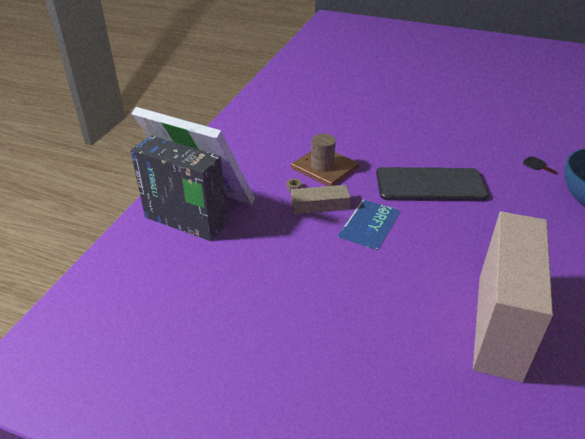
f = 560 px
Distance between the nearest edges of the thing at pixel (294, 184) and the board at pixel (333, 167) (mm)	23
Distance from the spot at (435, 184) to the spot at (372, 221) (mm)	118
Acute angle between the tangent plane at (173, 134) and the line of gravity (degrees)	25
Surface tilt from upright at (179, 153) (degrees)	90
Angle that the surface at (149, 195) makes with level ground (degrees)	90
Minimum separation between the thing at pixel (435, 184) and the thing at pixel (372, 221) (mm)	12
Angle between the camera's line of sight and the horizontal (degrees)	40
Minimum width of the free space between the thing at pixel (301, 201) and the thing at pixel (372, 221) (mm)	6
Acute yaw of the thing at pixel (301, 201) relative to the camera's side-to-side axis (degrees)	8
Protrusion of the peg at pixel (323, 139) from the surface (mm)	43
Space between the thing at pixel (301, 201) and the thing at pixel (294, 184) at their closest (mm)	17
